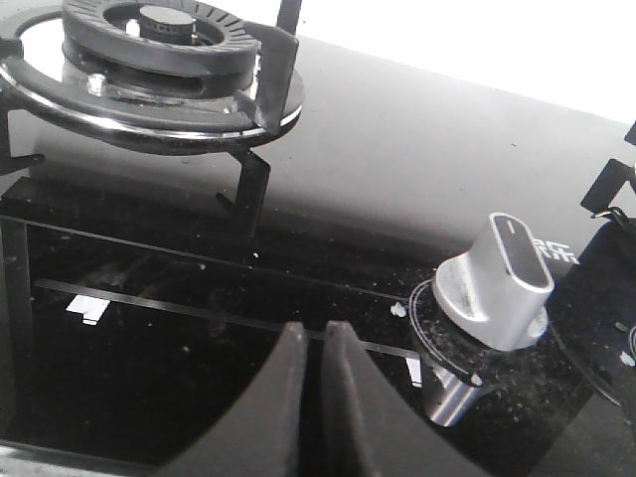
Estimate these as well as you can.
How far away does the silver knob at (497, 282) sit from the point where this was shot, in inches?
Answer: 6.5 inches
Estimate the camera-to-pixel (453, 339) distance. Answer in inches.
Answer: 7.2 inches
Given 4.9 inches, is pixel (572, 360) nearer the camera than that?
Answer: no
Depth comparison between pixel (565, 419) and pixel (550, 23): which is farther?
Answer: pixel (550, 23)
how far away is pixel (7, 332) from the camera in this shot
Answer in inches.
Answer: 5.5 inches
